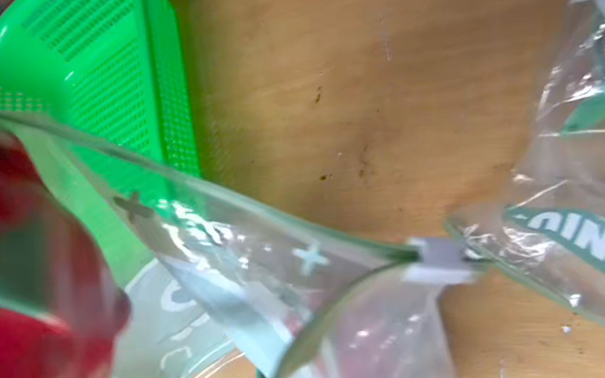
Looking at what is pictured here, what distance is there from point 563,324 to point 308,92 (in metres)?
0.251

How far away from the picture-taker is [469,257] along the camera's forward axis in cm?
36.2

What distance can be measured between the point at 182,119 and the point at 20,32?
0.260 meters

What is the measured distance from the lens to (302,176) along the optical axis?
1.469 ft

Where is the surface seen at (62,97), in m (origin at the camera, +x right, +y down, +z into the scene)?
(-0.304, -0.107, 0.636)

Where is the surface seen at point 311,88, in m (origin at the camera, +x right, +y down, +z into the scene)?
(0.005, -0.081, 0.464)

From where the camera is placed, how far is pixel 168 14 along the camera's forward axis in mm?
532

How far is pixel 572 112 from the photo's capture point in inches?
11.90

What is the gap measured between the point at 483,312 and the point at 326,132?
17.8cm

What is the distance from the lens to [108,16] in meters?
0.585

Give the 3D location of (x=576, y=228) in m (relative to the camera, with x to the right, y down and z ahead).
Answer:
(0.149, 0.021, 0.310)

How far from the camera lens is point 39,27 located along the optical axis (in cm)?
58.7

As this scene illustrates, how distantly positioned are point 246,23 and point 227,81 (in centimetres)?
5.6

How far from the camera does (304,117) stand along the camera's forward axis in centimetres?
46.0

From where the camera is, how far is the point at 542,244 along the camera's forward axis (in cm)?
32.2

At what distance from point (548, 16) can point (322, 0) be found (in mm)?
184

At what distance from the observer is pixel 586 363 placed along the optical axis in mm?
324
